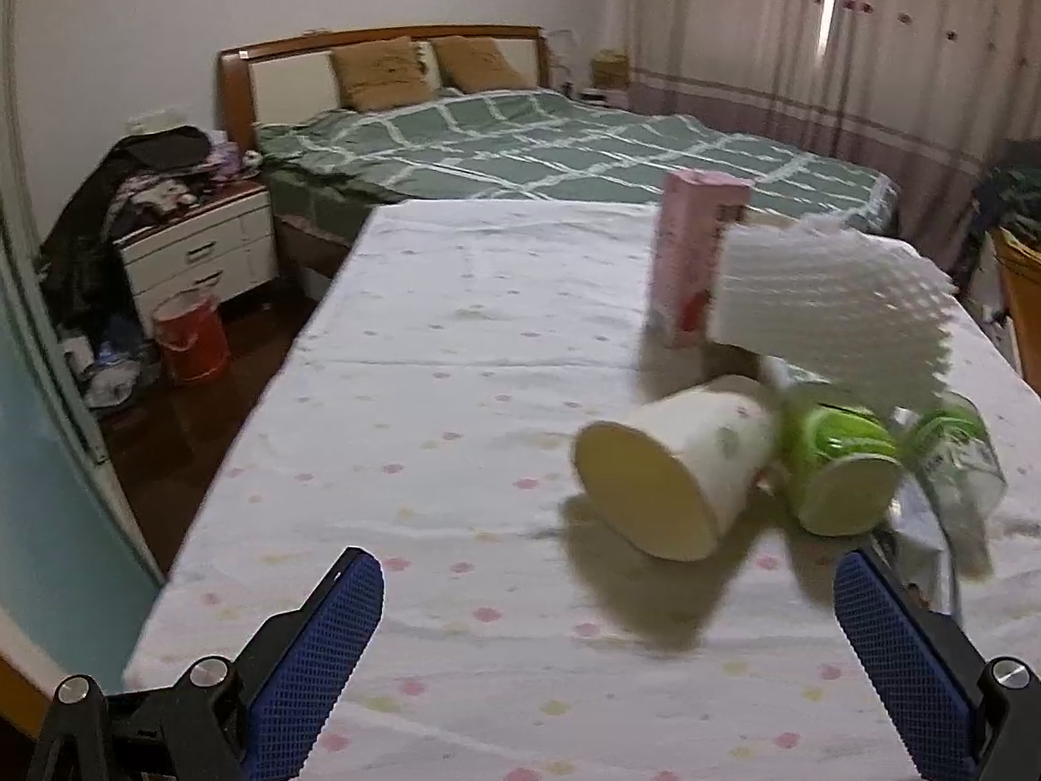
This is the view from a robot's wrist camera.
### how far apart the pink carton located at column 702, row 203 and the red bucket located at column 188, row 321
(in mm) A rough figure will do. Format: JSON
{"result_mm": 1712}

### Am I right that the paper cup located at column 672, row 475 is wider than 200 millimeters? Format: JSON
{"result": false}

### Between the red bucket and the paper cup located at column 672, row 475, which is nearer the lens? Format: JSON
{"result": "paper cup"}

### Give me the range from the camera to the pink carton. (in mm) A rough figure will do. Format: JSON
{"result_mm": 349}

